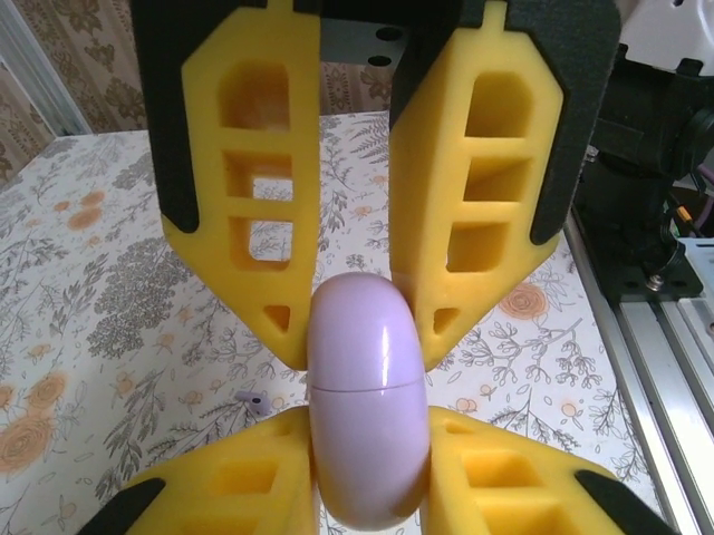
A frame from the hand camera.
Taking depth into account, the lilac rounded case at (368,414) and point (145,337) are 366mm apart.
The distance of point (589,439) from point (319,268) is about 255mm.
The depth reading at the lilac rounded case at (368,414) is 67mm.
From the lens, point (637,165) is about 342mm away.
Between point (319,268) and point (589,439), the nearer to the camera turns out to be point (589,439).
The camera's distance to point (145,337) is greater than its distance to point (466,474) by 308mm.
